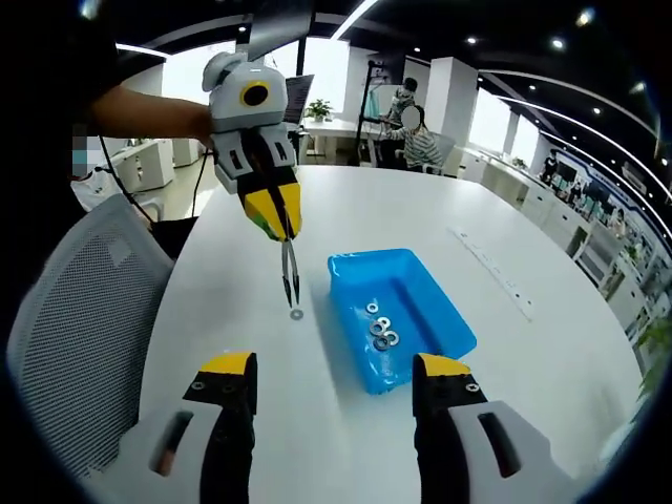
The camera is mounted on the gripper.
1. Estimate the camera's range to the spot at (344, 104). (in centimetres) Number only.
344.7
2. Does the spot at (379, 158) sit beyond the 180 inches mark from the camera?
Nope.
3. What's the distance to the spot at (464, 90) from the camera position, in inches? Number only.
107.3
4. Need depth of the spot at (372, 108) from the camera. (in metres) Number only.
1.573
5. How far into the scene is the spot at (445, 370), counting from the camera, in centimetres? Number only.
8.1
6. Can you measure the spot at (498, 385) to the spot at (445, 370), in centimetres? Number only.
21.8
